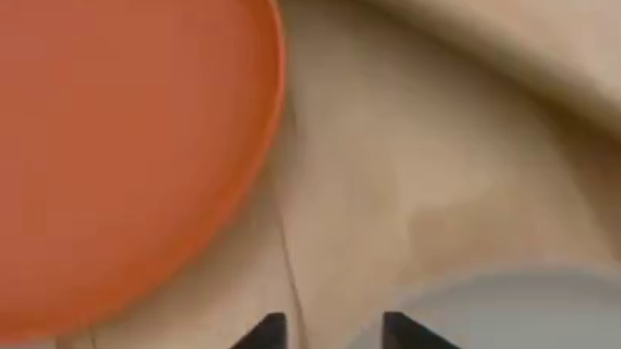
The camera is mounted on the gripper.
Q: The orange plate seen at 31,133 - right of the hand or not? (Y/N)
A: N
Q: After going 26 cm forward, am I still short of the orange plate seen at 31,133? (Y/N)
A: N
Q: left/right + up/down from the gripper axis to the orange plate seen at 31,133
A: 11.9 cm to the left, then 2.6 cm up
